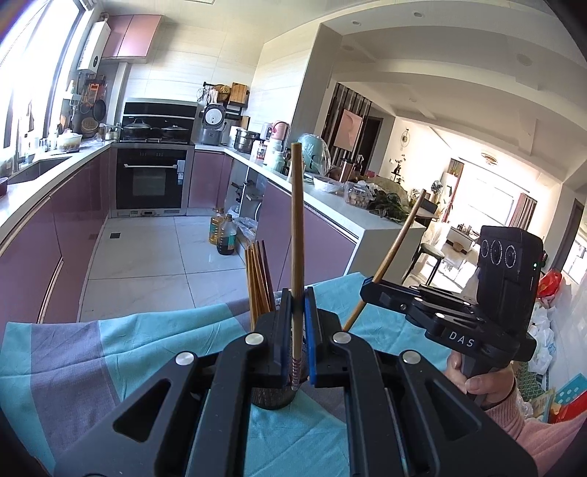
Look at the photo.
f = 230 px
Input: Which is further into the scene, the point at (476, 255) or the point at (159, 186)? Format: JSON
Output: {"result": "point at (476, 255)"}
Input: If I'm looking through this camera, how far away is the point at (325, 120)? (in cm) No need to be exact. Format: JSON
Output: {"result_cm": 329}
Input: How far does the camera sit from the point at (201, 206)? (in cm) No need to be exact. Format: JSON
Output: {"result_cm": 235}
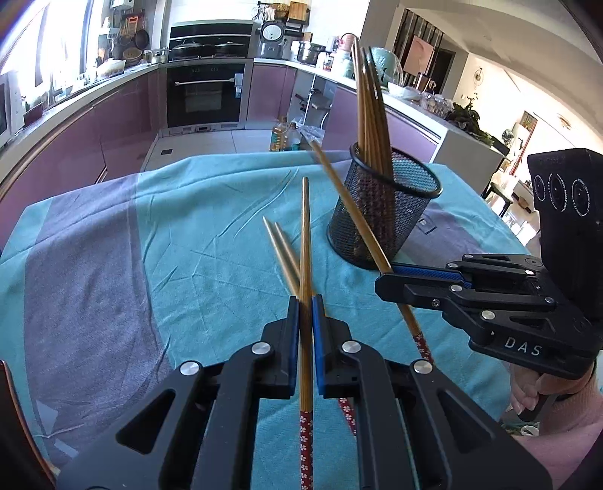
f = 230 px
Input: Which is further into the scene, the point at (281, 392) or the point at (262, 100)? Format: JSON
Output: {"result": "point at (262, 100)"}
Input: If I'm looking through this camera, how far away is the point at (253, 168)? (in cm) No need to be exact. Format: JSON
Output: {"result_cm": 29}
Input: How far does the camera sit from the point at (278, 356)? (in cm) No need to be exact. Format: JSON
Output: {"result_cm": 8}
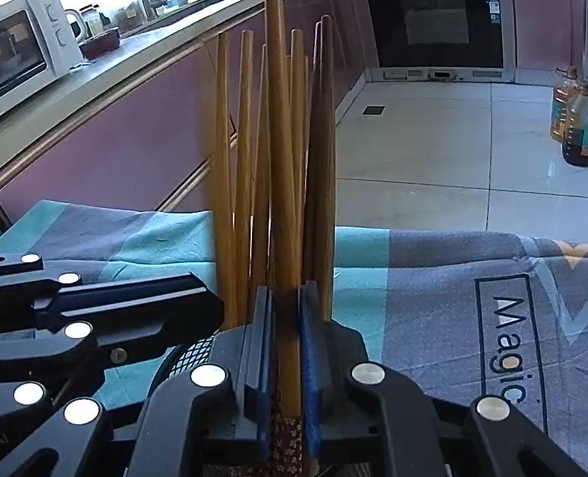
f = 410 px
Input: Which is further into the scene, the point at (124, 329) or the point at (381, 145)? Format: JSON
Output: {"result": "point at (381, 145)"}
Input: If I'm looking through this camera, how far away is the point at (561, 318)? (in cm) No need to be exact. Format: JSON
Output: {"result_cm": 22}
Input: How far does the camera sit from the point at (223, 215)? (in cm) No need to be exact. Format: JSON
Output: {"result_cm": 13}
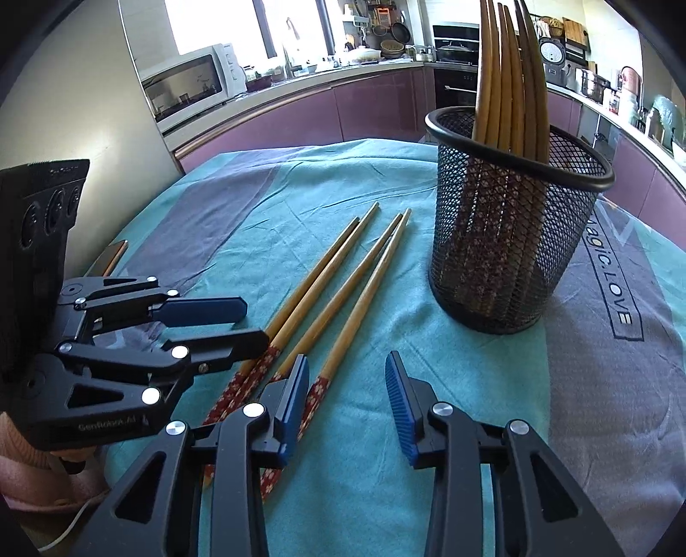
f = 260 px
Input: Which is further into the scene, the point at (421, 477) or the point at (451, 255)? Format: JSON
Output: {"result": "point at (451, 255)"}
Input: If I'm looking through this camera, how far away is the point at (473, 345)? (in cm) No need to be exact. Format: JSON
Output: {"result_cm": 12}
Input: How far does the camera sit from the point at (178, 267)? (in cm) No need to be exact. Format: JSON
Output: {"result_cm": 21}
